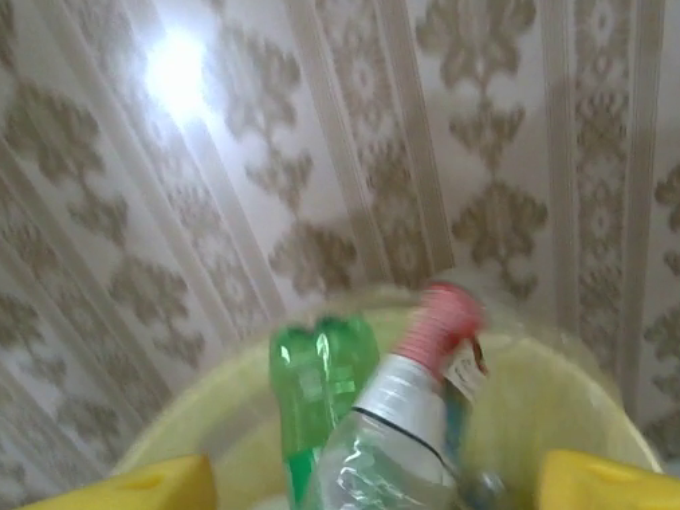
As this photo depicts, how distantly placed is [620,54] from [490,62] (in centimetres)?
7.7

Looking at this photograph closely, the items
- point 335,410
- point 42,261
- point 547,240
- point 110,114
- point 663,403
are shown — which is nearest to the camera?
point 335,410

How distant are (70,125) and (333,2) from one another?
0.19m

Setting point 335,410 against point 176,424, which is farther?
point 176,424

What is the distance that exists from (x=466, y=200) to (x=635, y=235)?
0.423 ft

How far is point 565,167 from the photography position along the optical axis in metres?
0.35

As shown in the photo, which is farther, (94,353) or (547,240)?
(94,353)

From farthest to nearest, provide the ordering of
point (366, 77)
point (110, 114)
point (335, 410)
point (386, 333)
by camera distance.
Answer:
point (110, 114)
point (366, 77)
point (386, 333)
point (335, 410)

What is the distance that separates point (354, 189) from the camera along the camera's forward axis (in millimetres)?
370

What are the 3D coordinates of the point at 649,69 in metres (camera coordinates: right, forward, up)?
(0.187, 0.307, 0.112)

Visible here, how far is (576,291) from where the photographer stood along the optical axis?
401mm

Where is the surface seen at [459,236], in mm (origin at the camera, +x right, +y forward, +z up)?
(88, 383, 13)

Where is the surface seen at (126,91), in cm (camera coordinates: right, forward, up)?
(-13.5, 34.5, 10.3)

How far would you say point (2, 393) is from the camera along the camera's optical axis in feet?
1.71

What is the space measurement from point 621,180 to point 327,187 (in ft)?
0.66

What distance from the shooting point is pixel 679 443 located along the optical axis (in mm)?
488

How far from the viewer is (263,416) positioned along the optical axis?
33.9cm

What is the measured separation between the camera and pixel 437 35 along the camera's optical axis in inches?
12.16

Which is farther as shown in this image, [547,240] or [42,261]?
[42,261]

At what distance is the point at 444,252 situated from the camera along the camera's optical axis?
0.39 meters

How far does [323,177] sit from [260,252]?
3.21 inches

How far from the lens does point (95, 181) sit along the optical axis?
0.38 m

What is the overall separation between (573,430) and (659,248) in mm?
192
